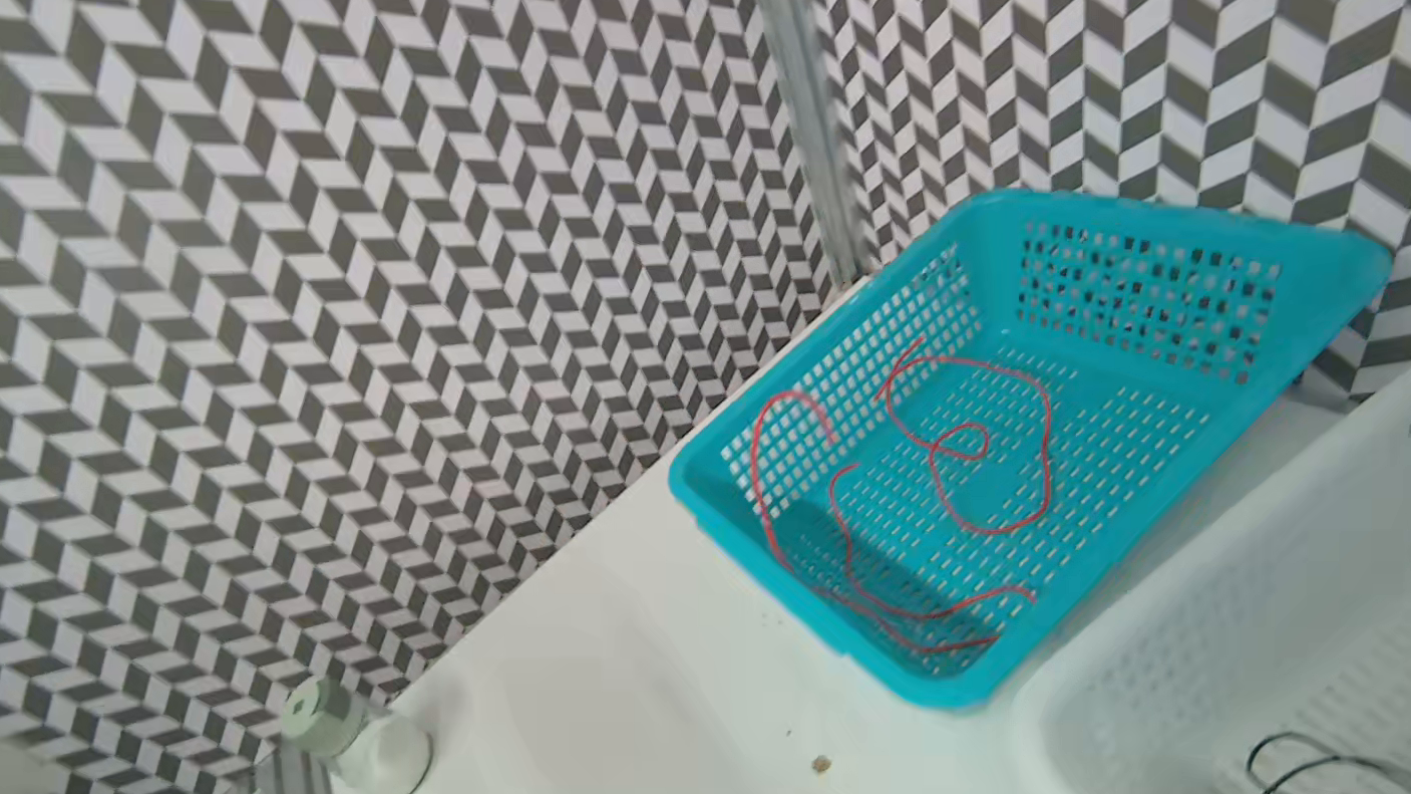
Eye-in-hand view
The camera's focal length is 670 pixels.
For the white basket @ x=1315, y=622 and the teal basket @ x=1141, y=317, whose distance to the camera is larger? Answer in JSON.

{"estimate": "teal basket"}

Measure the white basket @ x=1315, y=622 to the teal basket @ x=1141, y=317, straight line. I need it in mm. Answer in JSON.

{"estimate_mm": 226}

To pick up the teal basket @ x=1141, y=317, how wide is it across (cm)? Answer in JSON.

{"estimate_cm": 34.7}

